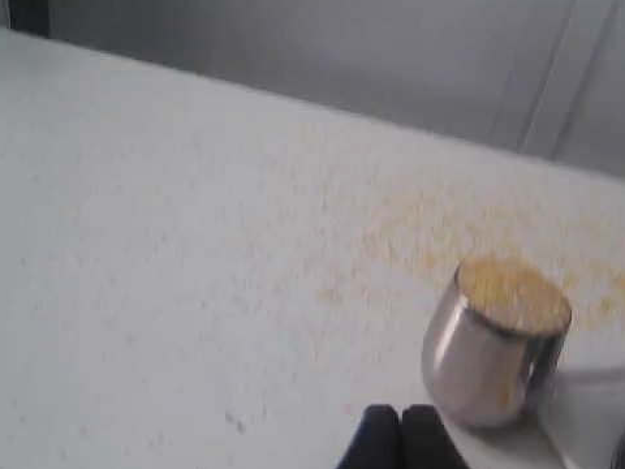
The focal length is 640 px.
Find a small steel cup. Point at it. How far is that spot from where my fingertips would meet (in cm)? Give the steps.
Where the fingertips would meet: pixel (400, 452), depth: about 12.0 cm
Small steel cup: pixel (486, 371), depth: about 33.1 cm
Ahead = object depth - fingertip depth = 33.1 - 12.0 = 21.1 cm
Right of the fingertips: about 4.7 cm
Down from the fingertips: about 1.5 cm
Straight-line distance = sqrt(ahead^2 + right^2 + down^2) = sqrt(21.1^2 + 4.7^2 + 1.5^2) = 21.7 cm
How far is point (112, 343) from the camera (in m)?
0.351
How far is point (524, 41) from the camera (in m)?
1.041
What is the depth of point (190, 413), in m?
0.326
